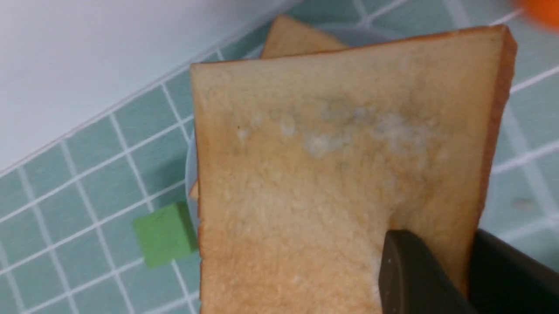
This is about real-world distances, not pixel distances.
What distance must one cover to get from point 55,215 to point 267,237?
0.257 meters

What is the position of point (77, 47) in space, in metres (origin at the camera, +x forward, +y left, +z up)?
(0.220, 0.113, 0.064)

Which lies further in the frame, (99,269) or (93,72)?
(99,269)

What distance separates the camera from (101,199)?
305 millimetres

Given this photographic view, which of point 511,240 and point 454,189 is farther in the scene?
point 511,240

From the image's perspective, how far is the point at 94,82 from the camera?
0.264 m

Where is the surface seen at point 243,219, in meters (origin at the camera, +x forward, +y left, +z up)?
(0.132, 0.013, -0.019)

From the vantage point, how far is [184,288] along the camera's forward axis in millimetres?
287

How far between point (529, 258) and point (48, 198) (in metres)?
0.331

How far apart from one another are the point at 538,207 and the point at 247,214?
188mm

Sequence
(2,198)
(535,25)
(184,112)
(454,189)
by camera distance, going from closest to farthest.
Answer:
(454,189) → (535,25) → (184,112) → (2,198)

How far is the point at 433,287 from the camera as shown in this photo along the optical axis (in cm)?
8.7

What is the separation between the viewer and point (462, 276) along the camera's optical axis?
10.5 centimetres

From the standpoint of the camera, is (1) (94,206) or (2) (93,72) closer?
(2) (93,72)

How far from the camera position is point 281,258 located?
0.129 m

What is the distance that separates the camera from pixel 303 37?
20.6 centimetres

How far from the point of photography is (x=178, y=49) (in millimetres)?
272

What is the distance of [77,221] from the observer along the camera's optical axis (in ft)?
1.019

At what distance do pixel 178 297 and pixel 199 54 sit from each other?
0.582 ft

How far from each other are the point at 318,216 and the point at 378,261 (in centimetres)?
2.2

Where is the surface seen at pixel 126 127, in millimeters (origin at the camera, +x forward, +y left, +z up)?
(299, 118, 26)

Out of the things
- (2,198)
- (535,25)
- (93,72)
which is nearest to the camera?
(535,25)

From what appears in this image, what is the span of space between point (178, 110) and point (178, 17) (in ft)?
0.243
